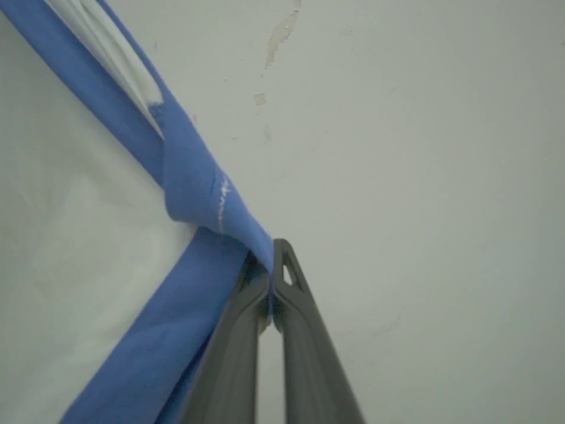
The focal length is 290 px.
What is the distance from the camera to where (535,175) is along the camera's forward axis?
29.2 cm

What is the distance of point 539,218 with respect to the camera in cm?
29.0

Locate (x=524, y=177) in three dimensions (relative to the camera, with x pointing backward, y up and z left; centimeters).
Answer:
(-29.3, 3.5, -24.3)

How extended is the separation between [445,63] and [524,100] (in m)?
0.089

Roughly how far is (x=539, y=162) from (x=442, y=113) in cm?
11.0

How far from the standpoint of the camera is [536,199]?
0.292 meters

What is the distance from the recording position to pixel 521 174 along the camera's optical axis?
293mm

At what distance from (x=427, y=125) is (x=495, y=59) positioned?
4.10 inches

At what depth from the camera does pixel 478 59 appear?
11.74 inches

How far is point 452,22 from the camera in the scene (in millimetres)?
302

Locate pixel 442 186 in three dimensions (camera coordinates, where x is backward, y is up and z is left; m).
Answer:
(-0.291, 0.025, -0.159)

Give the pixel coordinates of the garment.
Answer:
(198, 188)

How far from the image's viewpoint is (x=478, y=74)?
29.7 cm

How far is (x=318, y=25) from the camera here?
296mm

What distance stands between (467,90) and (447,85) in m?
0.021
